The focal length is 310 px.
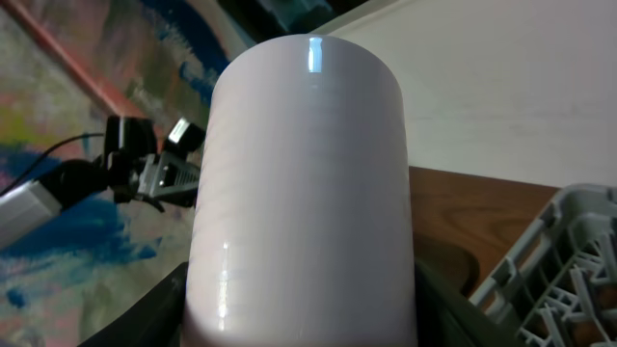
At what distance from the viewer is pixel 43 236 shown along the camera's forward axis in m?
0.91

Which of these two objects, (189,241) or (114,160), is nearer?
(114,160)

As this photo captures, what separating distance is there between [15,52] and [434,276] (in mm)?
1077

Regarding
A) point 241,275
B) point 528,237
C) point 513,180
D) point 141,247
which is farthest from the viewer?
point 141,247

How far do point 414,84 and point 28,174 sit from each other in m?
0.97

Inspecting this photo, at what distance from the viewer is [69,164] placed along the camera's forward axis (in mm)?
430

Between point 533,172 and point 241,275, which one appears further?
point 533,172

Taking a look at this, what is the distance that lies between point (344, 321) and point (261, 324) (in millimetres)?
18

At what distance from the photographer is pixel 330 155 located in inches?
3.05

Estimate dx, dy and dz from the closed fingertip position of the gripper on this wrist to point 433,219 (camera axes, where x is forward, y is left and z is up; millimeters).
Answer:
(498, -243, -55)

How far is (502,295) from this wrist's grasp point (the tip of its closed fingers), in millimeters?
349

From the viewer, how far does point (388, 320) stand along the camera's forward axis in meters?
0.07

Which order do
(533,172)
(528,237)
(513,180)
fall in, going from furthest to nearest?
1. (513,180)
2. (533,172)
3. (528,237)

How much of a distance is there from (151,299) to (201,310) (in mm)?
12

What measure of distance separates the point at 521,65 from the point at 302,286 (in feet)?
1.55

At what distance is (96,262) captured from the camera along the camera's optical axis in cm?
98.5

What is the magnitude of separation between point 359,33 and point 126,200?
0.50 meters

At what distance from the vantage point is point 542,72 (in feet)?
1.29

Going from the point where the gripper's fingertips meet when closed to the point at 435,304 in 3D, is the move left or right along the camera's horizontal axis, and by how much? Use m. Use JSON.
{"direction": "right", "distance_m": 0.034}

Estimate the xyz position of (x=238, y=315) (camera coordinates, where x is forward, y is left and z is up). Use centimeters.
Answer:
(6.9, 1.5, -3.2)

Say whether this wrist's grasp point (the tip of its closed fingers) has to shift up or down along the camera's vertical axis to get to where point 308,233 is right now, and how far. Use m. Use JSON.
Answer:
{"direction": "up", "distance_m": 0.021}

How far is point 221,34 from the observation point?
3.276 ft

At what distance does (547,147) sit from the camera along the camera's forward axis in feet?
1.51

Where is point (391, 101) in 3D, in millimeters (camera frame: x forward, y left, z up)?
(95, -26, 21)

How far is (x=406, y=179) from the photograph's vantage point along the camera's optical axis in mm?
95

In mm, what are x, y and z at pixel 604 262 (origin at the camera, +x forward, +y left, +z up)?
(364, -351, -106)
